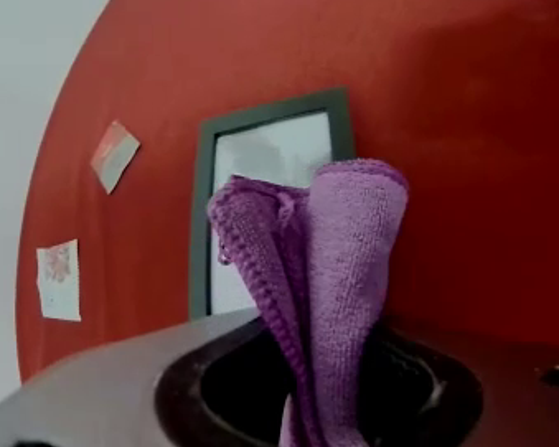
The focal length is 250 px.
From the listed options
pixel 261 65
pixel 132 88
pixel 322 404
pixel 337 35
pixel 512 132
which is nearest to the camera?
pixel 322 404

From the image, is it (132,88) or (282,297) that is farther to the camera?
(132,88)

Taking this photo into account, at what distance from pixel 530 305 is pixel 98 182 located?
14.78 inches

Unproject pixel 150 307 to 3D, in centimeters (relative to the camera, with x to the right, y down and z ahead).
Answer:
(-10.3, 6.9, 19.1)

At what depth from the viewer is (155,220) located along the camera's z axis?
20.1 cm

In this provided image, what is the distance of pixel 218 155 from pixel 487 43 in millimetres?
219

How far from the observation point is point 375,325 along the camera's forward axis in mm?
85

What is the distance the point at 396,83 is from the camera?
140 millimetres

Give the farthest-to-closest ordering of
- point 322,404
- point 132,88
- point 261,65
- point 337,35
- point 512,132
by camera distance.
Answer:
point 132,88 → point 261,65 → point 337,35 → point 512,132 → point 322,404

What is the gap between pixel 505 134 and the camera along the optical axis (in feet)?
0.354

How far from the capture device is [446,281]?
0.115 meters

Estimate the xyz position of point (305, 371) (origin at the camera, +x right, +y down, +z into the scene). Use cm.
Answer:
(0.8, 5.3, 8.4)

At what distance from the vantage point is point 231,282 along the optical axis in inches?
5.98

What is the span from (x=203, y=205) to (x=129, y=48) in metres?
0.322

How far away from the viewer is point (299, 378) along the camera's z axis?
82mm

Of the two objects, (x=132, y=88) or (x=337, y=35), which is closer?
(x=337, y=35)

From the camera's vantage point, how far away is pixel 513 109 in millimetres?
106

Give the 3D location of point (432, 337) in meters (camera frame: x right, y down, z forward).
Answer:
(0.050, 0.040, 0.072)

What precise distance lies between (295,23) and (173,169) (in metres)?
0.171

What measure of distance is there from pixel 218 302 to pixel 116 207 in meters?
0.154

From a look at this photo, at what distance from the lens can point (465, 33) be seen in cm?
12.2

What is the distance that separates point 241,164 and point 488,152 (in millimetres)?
157
